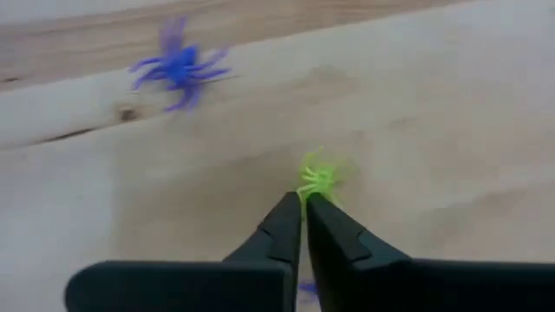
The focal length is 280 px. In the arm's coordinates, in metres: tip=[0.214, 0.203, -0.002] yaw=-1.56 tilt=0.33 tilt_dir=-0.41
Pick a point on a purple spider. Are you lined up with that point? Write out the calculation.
Purple spider: at (178, 64)
Going straight down, the gripper lands at: (302, 204)
Offset right in the picture ≈ -0.046 m
Offset up in the picture ≈ 0.054 m
Picture right, in the arm's axes = (cos(yaw), sin(yaw)) = (cos(-1.56), sin(-1.56)) = (0.011, -1.000)
Picture up, in the arm's axes = (-sin(yaw), cos(yaw)) = (1.000, 0.011)
Move = offset right × picture right + offset up × picture up = -0.046 × (0.011, -1.000) + 0.054 × (1.000, 0.011) = (0.053, 0.047) m
New position = tip + move = (0.214, 0.203) + (0.053, 0.047) = (0.267, 0.250) m
Distance to move = √(0.053² + 0.047²) = 0.071 m
Lined up (within 0.02 m)? 0.071 ≥ 0.02, so no
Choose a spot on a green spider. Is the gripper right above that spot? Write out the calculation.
Green spider: at (321, 177)
Going straight down, the gripper lands at: (302, 204)
Offset right in the picture ≈ 0.008 m
Offset up in the picture ≈ 0.011 m
Picture right, in the arm's axes = (cos(yaw), sin(yaw)) = (cos(-1.56), sin(-1.56)) = (0.011, -1.000)
Picture up, in the arm's axes = (-sin(yaw), cos(yaw)) = (1.000, 0.011)
Move = offset right × picture right + offset up × picture up = 0.008 × (0.011, -1.000) + 0.011 × (1.000, 0.011) = (0.011, -0.008) m
New position = tip + move = (0.214, 0.203) + (0.011, -0.008) = (0.225, 0.195) m
Distance to move = √(0.011² + (-0.008)²) = 0.014 m
Lined up (within 0.02 m)? 0.014 < 0.02, so yes
